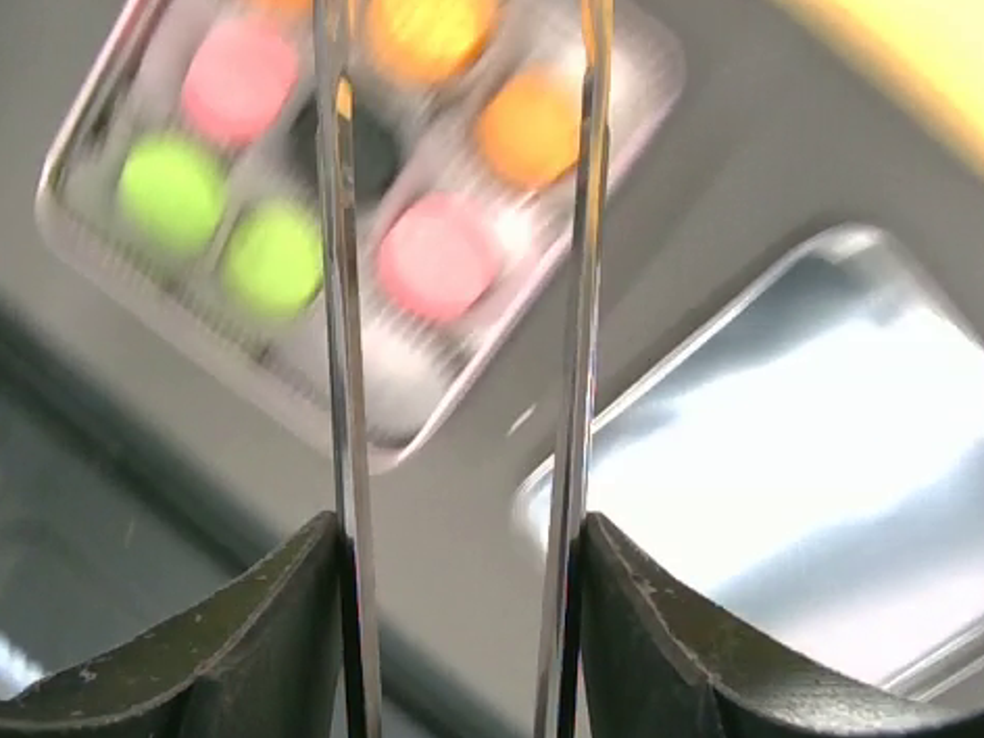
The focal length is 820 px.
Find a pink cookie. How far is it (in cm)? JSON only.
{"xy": [242, 69], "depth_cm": 31.8}
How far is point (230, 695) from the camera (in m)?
0.073
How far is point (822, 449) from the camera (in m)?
0.345
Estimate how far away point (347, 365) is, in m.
0.330
